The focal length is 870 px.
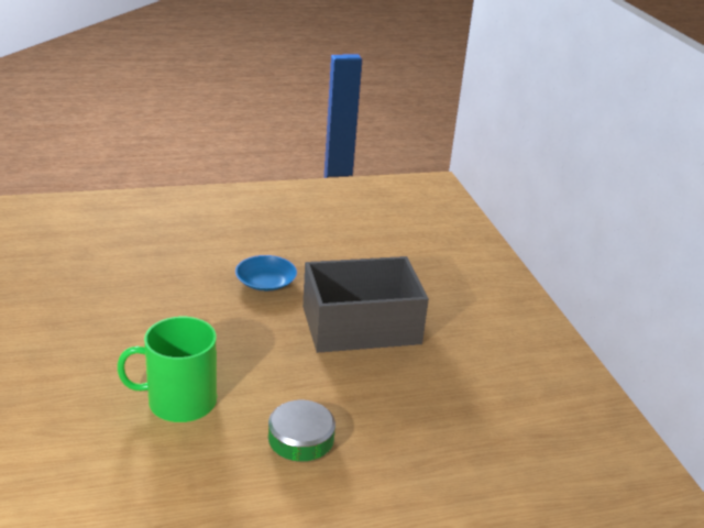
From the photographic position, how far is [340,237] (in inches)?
61.80

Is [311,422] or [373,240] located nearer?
[311,422]

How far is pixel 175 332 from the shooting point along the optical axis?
116.4 cm

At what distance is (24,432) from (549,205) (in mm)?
865

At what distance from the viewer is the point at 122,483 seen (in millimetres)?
1041

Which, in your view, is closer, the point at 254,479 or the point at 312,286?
the point at 254,479

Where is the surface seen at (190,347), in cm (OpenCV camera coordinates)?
(-21.8, 11.2, 117.9)

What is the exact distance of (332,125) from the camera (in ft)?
8.234

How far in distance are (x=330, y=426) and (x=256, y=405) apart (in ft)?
0.415

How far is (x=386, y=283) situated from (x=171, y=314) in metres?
0.338

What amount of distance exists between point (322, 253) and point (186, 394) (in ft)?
1.552

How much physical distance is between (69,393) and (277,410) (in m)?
0.288

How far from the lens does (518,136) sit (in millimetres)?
1520

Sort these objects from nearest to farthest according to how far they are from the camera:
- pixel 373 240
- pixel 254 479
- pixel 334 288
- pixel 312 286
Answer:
pixel 254 479, pixel 312 286, pixel 334 288, pixel 373 240

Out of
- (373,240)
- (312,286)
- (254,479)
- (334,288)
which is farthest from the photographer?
(373,240)

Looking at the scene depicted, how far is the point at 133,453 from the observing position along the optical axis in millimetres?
1083

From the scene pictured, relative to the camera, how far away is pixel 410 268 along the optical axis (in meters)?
1.337

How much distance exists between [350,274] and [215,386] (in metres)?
0.309

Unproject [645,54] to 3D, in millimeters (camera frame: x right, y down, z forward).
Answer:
(385, -275, 1146)

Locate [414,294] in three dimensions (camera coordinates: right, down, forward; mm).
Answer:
(94, 46, 1324)

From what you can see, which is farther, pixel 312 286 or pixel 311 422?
pixel 312 286

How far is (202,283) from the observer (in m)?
1.413

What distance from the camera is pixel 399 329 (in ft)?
4.234
